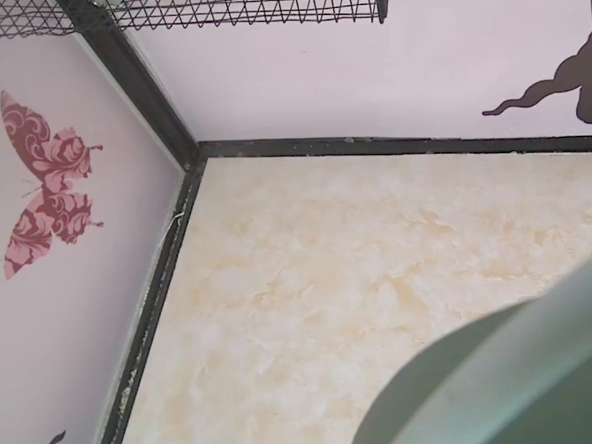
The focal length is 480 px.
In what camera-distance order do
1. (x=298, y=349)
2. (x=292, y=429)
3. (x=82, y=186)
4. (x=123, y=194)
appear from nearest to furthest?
(x=292, y=429), (x=298, y=349), (x=82, y=186), (x=123, y=194)

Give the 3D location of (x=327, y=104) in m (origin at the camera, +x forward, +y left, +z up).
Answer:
(0.673, -0.048, 0.155)

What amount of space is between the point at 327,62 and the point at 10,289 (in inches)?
16.84

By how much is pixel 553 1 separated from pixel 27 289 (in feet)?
2.08

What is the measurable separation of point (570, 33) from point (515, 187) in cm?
17.8

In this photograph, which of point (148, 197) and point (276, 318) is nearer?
point (276, 318)

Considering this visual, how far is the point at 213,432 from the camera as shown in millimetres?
554

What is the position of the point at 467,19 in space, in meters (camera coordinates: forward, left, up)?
(0.526, -0.197, 0.215)

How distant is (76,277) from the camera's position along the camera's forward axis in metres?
0.61

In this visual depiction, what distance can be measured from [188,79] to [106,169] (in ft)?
0.51

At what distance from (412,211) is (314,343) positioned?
201mm

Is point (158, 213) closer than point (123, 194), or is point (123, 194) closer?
point (123, 194)

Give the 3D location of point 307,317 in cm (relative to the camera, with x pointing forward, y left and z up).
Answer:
(58.7, -1.7, -10.7)

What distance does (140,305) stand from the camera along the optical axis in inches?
28.11

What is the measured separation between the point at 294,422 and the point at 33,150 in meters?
0.39

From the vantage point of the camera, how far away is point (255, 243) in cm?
65.7

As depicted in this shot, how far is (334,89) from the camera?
0.65m

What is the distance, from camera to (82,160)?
1.999ft

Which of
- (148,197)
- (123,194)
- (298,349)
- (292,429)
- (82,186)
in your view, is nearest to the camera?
(292,429)

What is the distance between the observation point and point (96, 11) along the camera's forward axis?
0.55 metres

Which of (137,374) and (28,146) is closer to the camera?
(28,146)

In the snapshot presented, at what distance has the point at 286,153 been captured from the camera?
0.73m

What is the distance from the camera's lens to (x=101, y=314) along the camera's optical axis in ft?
2.12
